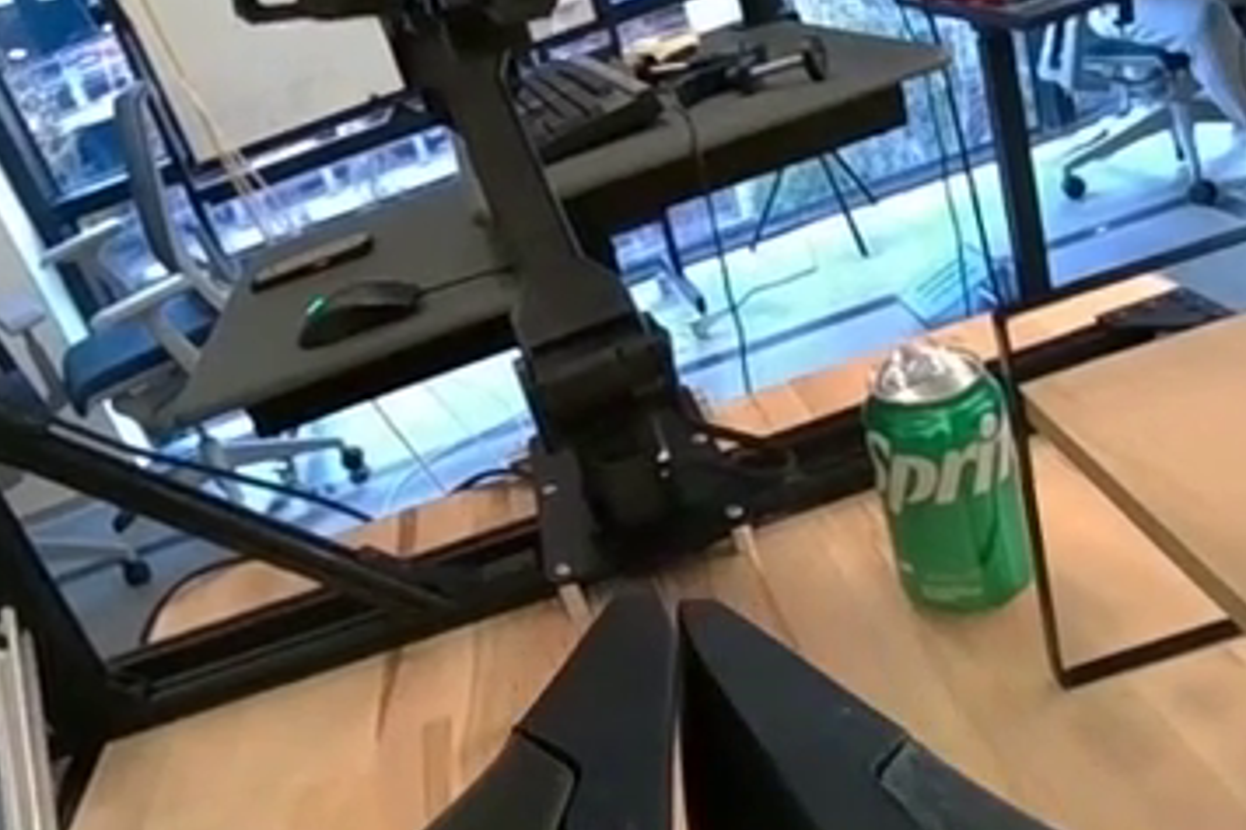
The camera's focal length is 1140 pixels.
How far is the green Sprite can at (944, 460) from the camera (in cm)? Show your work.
Actual size ~ 13.2 cm
Endpoints: (919, 341), (976, 608)
Apparent size = sqrt((976 - 919)**2 + (608 - 341)**2) = 273 px
Distance = focal length * actual size / apparent size = 1140 * 13.2 / 273 = 55.1 cm
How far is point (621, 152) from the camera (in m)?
1.064
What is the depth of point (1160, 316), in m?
0.711
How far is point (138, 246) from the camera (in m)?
3.229
